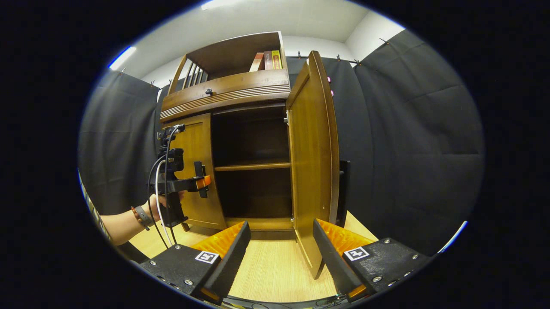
### Is the distance from the camera to the surface at (x=310, y=159) smaller than the distance from the camera to the surface at (x=245, y=148)?
A. Yes
B. No
A

### How far is the surface at (x=223, y=108) from me, looking through this camera?
A. 197 millimeters
B. 431 millimeters
B

### please estimate depth for the surface at (x=215, y=215)
A. 476 millimeters
B. 247 millimeters
C. 916 millimeters
A

### Please tell me the depth of the surface at (x=325, y=164) as seen from the camera.
A. 107 millimeters
B. 168 millimeters
B

### Can you tell how far the surface at (x=277, y=131) is from the camera?
A. 366 millimeters
B. 538 millimeters
C. 793 millimeters
D. 1167 millimeters
C

